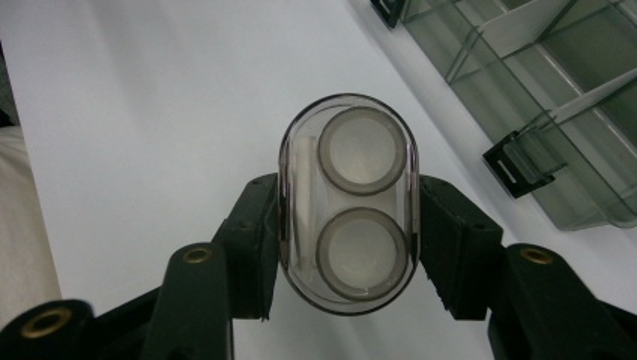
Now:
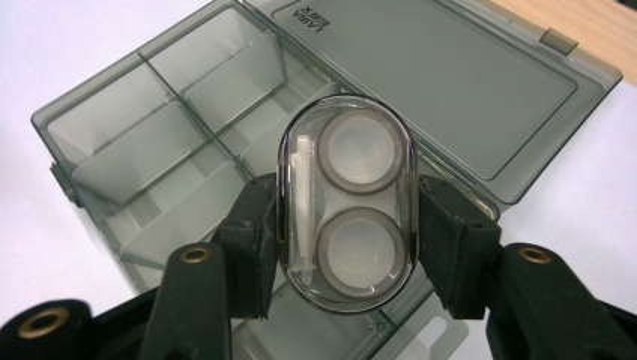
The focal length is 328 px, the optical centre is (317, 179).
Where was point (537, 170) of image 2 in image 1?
out of view
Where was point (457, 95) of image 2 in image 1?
out of view
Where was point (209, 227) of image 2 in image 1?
[503, 53]
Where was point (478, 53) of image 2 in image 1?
out of view
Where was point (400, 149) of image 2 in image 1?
moved
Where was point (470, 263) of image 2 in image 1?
on the gripper
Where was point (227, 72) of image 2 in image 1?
out of view
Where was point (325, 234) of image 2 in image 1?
moved
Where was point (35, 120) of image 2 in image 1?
out of view
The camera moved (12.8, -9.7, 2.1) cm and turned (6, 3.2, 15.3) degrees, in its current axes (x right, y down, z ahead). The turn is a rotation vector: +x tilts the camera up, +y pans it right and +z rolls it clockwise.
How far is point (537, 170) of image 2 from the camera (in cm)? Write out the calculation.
Match in image 1: out of view, so can't triangulate
Estimated depth ≈ 17.0 cm
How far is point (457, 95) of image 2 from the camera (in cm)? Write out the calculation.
Match in image 1: out of view, so can't triangulate
Estimated depth ≈ 19.6 cm
